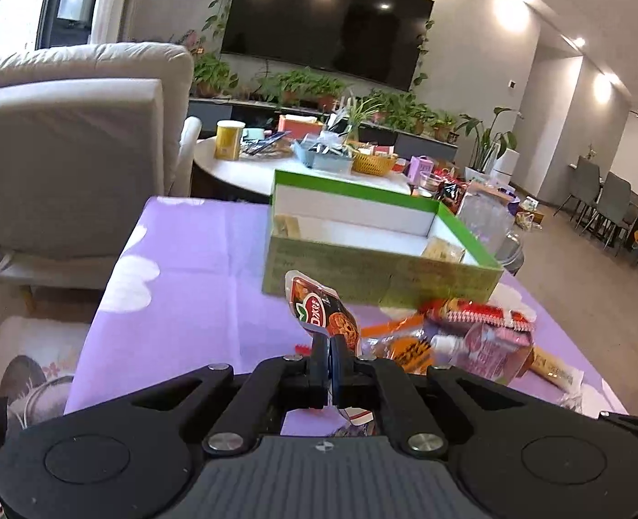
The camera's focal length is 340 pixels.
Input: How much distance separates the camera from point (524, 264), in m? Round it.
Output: Around 2.10 m.
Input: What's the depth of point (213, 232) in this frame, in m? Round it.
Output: 0.43 m from the camera.
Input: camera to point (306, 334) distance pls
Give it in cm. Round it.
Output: Approximately 31 cm.
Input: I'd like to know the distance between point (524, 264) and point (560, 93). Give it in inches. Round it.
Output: ~110 in
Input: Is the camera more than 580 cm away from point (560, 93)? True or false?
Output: False.
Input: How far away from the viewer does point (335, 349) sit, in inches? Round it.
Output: Close to 5 in.
